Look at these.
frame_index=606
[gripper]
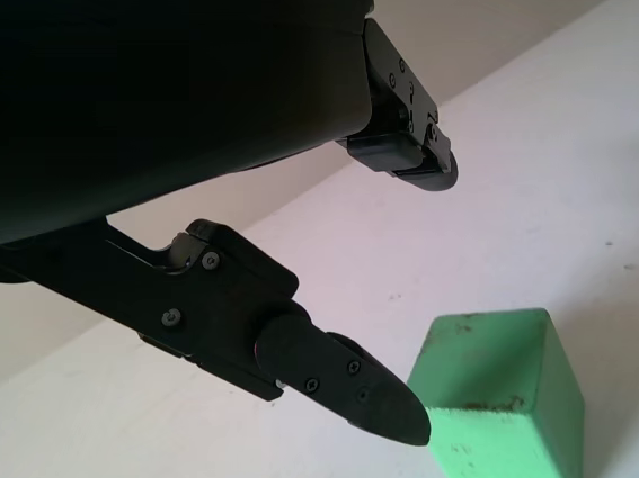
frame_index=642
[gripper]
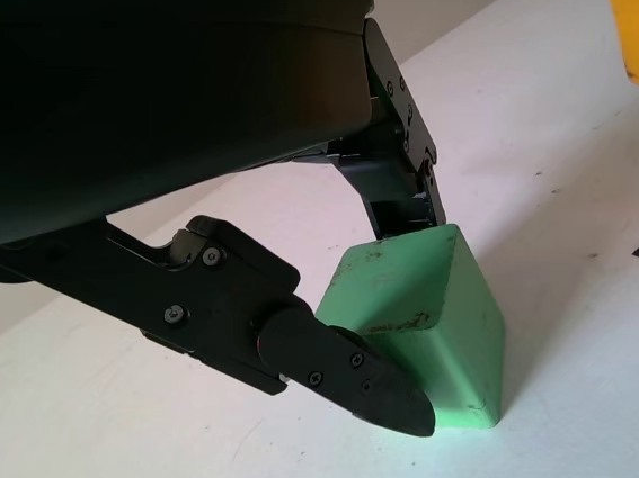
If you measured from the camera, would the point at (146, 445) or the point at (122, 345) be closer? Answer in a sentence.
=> It looks like the point at (146, 445) is nearer.
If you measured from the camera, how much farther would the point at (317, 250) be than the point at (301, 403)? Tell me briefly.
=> 4.1 in.
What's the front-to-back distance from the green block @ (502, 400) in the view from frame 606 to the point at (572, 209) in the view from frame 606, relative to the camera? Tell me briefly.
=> Approximately 5.4 in.
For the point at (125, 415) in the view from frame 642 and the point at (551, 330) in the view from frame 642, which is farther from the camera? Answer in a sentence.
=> The more distant is the point at (125, 415) in the view from frame 642.
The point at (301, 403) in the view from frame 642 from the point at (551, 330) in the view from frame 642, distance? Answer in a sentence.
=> It's about 4.3 in.
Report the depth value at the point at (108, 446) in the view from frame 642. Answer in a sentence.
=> It's 10.0 in away.
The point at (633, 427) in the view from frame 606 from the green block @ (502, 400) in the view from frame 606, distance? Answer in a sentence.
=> That's roughly 2.9 in.
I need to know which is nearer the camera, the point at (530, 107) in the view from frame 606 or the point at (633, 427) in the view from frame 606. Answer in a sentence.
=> That's the point at (633, 427) in the view from frame 606.
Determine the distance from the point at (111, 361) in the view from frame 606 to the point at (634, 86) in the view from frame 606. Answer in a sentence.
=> I'd say 22.1 in.
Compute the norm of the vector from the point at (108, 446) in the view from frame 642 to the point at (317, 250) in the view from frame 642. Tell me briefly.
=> roughly 6.6 in
